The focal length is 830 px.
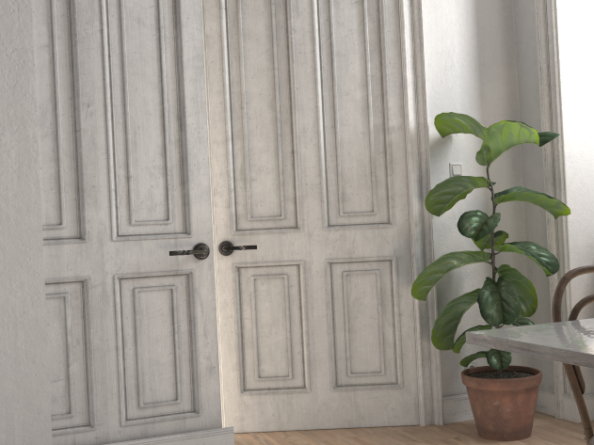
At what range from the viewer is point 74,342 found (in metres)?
3.81

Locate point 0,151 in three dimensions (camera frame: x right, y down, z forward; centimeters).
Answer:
(-130, -31, 367)

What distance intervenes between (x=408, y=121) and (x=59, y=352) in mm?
2094

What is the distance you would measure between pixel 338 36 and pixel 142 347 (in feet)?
6.29

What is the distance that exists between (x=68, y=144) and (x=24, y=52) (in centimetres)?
44

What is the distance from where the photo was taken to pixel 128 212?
391cm

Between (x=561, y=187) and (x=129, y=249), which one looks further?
(x=561, y=187)

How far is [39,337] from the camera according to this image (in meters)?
3.71

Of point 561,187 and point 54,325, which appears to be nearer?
point 54,325

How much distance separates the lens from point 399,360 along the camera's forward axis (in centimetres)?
441

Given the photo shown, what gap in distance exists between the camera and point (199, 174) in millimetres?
4017

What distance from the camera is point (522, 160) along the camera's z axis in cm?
465

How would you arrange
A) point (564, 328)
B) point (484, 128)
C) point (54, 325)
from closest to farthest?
point (564, 328) < point (54, 325) < point (484, 128)

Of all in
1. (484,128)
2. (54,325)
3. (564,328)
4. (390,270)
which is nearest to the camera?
(564,328)

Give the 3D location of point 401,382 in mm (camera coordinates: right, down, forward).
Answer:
(552, 846, 4406)

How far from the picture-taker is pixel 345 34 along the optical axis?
4.45m

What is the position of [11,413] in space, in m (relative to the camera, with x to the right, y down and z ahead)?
(-1.25, 0.84, 3.66)

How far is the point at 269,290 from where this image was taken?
4.46 meters

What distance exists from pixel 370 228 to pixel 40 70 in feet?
5.97

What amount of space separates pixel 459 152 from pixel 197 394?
1.89 metres

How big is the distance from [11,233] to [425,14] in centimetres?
240

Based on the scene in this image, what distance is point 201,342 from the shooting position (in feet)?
13.1
